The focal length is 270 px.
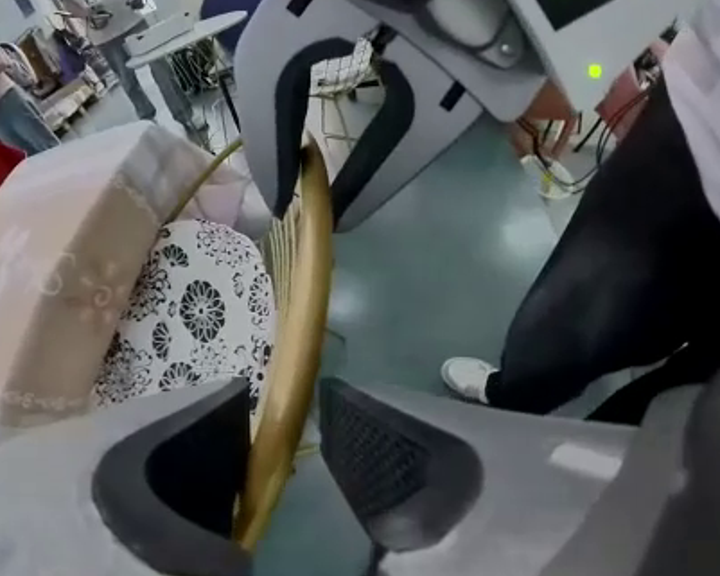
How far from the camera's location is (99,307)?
26.9cm

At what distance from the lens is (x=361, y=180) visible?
0.123 meters

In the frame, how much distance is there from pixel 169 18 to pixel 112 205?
3.218 ft

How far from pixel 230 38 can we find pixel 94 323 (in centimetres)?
157.2

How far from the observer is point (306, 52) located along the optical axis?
77mm

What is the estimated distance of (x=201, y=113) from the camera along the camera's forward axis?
4.785 ft

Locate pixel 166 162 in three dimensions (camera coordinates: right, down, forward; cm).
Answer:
(-32.4, -21.3, 35.0)

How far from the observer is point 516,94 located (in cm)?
8.4

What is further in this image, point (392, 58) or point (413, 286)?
point (413, 286)

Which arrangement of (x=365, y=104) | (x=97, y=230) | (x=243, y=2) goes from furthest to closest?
(x=365, y=104) > (x=243, y=2) > (x=97, y=230)

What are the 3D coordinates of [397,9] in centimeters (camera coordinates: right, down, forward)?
(1.9, -8.9, 6.4)

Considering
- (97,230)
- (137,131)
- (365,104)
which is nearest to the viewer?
(97,230)

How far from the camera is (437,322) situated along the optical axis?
883mm

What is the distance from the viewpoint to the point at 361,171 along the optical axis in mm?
122

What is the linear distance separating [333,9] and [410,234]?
0.977 metres

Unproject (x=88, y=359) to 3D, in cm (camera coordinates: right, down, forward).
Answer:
(-36.3, 11.9, 25.7)

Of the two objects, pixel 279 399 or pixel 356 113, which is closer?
pixel 279 399

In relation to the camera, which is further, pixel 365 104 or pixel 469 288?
pixel 365 104

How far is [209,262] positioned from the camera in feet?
1.260

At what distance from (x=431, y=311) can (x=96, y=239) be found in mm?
878

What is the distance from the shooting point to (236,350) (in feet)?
1.134

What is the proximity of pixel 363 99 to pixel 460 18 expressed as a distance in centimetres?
168.5

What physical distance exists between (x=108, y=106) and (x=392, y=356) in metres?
3.876
